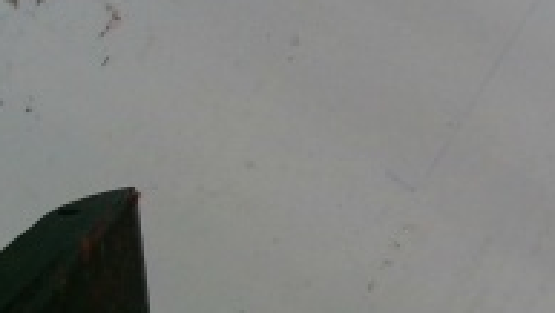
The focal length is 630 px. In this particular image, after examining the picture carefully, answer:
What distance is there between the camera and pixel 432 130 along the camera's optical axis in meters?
0.261

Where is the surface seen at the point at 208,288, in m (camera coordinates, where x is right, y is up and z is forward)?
(-0.028, -0.057, 0.270)

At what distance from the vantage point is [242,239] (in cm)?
27.0

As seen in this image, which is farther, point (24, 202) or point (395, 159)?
point (24, 202)

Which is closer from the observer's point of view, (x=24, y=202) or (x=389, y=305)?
(x=389, y=305)

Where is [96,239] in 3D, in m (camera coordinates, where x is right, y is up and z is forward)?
(-0.023, -0.011, 0.082)

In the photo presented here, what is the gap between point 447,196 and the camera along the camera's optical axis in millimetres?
257

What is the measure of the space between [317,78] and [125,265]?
0.191 meters

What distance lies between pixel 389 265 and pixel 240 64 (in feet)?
0.354

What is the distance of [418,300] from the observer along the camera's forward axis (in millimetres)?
256

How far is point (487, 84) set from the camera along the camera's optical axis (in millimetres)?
259

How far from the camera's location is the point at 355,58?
269 mm

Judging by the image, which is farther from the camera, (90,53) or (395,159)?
(90,53)

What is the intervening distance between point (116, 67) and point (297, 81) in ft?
0.263

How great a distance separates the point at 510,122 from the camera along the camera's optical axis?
256mm

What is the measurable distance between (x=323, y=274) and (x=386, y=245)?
0.029 metres

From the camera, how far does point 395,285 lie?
0.845ft

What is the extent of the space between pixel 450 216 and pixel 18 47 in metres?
0.204

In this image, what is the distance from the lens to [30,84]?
292mm

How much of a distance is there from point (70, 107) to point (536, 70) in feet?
0.664

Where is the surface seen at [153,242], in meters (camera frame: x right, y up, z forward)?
(-0.052, -0.037, 0.276)
